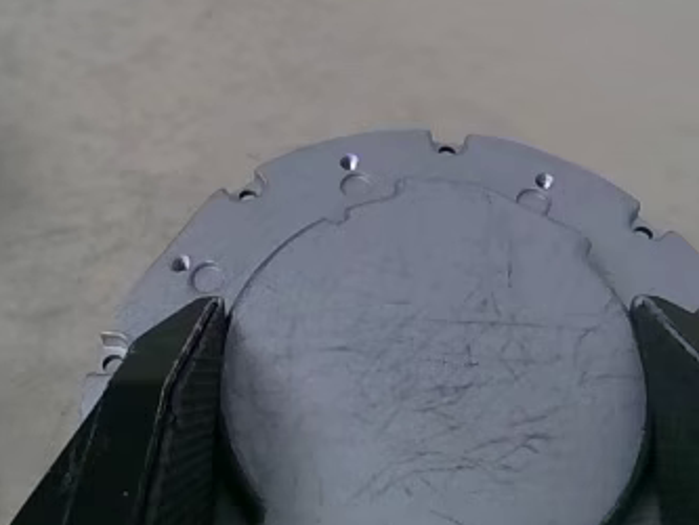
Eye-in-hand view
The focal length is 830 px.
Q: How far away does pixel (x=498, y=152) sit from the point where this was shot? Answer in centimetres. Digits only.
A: 12
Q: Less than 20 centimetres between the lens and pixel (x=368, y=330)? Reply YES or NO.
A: YES.
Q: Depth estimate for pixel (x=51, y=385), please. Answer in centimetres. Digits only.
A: 14
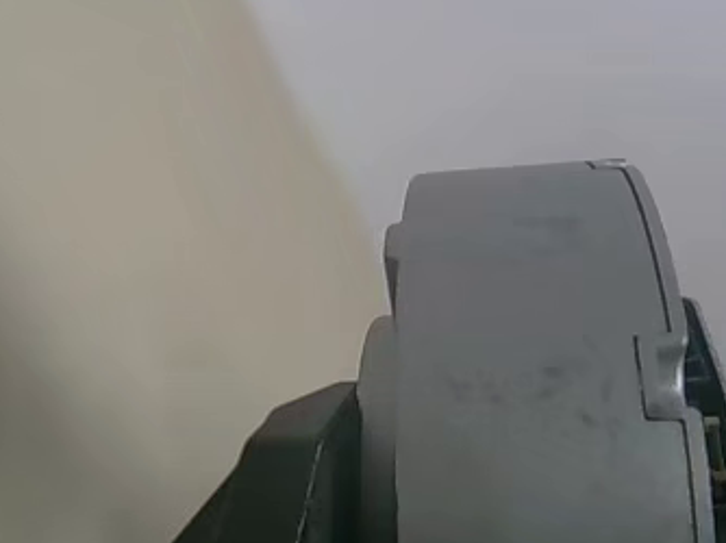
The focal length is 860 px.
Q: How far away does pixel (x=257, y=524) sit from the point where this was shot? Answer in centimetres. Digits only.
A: 7
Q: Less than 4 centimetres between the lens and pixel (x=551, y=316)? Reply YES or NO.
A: NO.
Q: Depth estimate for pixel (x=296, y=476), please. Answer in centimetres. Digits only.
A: 8
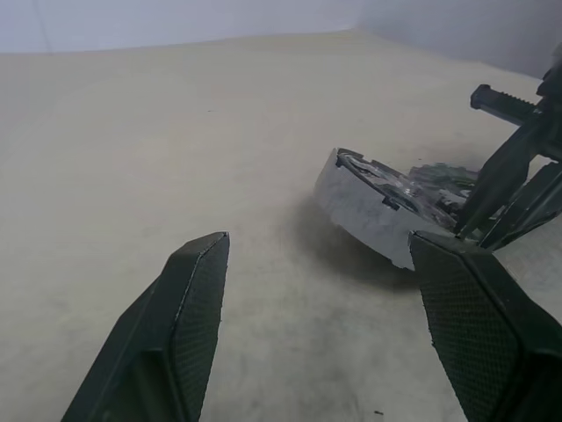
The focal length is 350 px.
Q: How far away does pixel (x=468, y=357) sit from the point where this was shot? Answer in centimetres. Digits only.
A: 7
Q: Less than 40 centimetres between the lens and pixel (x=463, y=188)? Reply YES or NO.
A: YES.
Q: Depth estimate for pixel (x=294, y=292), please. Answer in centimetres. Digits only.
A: 17
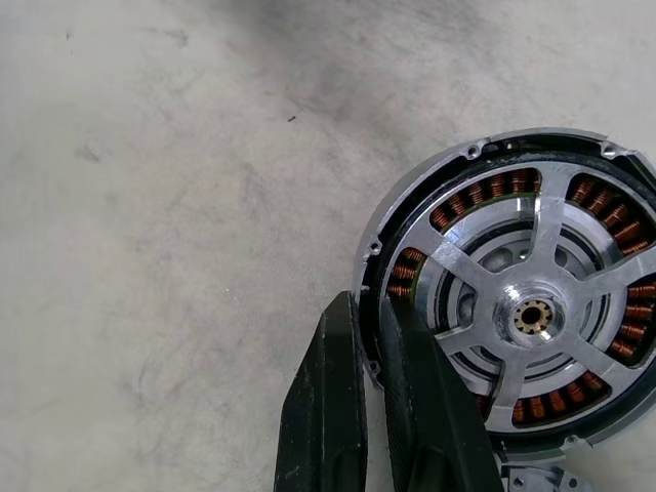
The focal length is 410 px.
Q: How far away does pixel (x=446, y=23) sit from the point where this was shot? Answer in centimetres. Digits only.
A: 17
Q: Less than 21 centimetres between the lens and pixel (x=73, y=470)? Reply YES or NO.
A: YES.
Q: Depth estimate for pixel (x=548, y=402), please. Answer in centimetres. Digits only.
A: 9
